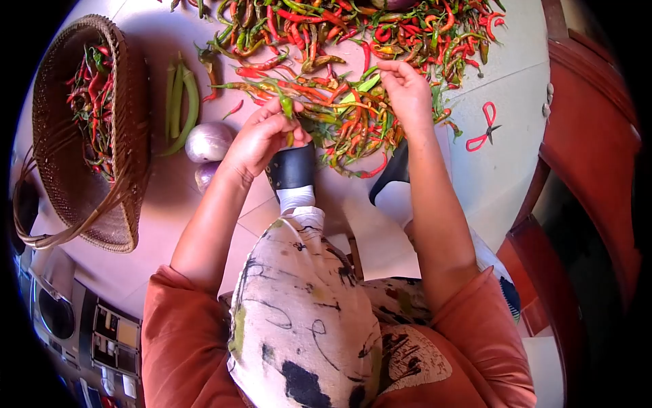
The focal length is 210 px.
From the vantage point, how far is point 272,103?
0.264 m

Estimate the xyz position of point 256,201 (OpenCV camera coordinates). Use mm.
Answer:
(-177, -1, 492)

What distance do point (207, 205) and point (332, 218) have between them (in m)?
0.493

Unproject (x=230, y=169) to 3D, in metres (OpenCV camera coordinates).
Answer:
(-0.127, -0.042, 0.247)

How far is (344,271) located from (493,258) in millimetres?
299

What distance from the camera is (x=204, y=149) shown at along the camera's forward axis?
0.976 ft

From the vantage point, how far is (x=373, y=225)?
2181 mm

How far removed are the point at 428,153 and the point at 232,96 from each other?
332 millimetres

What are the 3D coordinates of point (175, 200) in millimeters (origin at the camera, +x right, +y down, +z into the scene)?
(-386, -3, 424)

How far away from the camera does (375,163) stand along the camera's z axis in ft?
1.704

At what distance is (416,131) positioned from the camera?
0.830 ft

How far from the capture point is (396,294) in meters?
0.369

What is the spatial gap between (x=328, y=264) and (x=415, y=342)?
126 millimetres

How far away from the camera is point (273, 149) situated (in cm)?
30.0

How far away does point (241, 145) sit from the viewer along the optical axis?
24.1 centimetres

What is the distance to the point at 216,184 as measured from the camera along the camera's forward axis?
244 mm

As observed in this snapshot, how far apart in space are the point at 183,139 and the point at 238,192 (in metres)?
0.185
